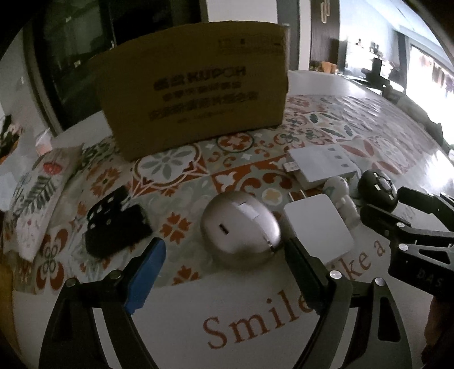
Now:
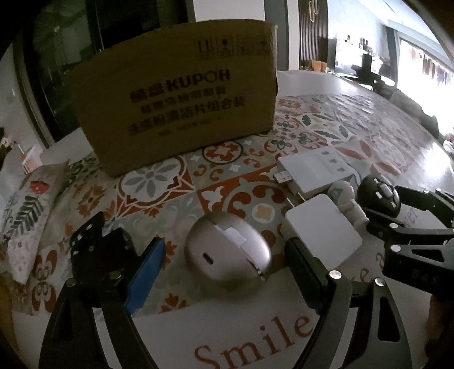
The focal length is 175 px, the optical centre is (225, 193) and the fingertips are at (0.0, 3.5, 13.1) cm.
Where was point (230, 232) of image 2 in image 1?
[244, 207]
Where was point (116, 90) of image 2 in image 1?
[140, 78]
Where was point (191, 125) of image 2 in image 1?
[206, 115]
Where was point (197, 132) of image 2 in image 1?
[211, 123]
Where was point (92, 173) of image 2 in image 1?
[107, 157]
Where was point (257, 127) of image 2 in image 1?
[267, 121]
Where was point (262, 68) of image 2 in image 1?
[276, 67]
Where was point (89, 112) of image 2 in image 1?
[112, 97]
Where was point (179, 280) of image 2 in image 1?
[193, 253]
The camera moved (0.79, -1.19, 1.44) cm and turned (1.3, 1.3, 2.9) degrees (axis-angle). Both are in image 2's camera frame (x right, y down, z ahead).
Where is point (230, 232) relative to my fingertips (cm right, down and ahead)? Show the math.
In image 1: (244, 207)
Lens distortion: small
Corrected for the turn = (244, 207) rotated by (-1.3, -1.3, -2.9) degrees = (241, 210)
Disparity in y = 210 − 232 = -22 px
Pixels from centre = 210 − 193 = 17 px
Depth = (focal length × move down − pixels from centre × move ahead) ÷ disparity = (175 × (-1.19) − 17 × 1.44) ÷ (-22) = (-208.25 − 24.48) ÷ (-22) = -232.73 ÷ (-22) = 10.6 cm
Right of the camera = (x − centre x) × depth ÷ focal length = (230 − 225) × 10.6 ÷ 175 = 0.3 cm
Down from the camera = (y − centre y) × depth ÷ focal length = (232 − 193) × 10.6 ÷ 175 = 2.4 cm
Offset = (right, down, depth) − fingertips = (0.3, 2.4, 10.6) − (0.0, 3.5, 13.1) = (0.3, -1.1, -2.5) cm
If I closed now, would that point be between the fingertips? maybe
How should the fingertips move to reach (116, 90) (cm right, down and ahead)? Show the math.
In image 1: (140, 78)
Lens distortion: too large to triangulate
Depth by eye ≈ 12.0 cm
Right of the camera ≈ -10.2 cm
Down from the camera ≈ -9.7 cm
Offset = (right, down, depth) − fingertips = (-10.2, -9.7, 12.0) − (0.0, 3.5, 13.1) = (-10.2, -13.2, -1.1) cm
If I closed now, would that point be between the fingertips? no
